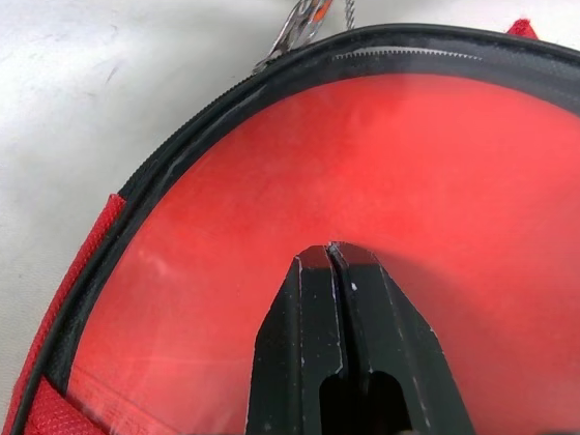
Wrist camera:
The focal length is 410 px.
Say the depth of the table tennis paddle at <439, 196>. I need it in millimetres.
110 millimeters, roughly.

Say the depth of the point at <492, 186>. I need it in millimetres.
109 millimeters, roughly.

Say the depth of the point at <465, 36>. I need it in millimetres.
123 millimeters, roughly.

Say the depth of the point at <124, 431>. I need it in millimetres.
92 millimeters, roughly.

